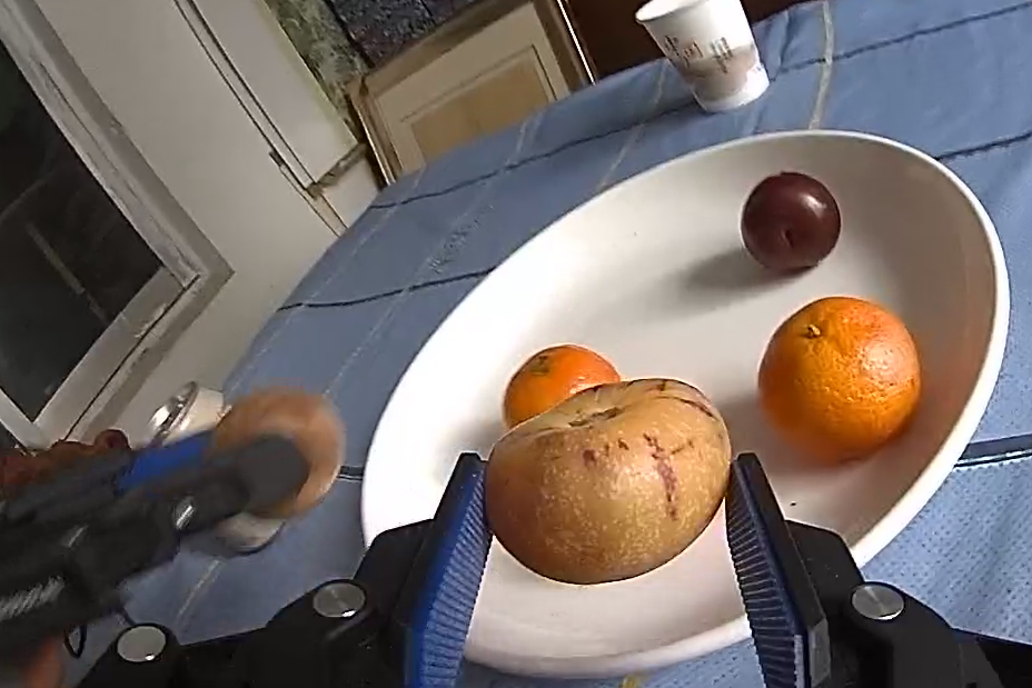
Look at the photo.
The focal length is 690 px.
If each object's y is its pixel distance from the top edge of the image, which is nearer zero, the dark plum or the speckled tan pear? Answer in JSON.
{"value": "the dark plum"}
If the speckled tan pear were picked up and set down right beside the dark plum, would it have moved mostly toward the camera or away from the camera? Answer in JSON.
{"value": "away from the camera"}
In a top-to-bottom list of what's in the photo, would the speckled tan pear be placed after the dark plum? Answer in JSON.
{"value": "yes"}
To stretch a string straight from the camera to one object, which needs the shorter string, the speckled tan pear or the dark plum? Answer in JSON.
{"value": "the speckled tan pear"}
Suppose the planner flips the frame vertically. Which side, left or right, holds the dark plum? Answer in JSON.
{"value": "right"}
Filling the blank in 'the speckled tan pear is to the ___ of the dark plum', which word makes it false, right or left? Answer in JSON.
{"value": "right"}
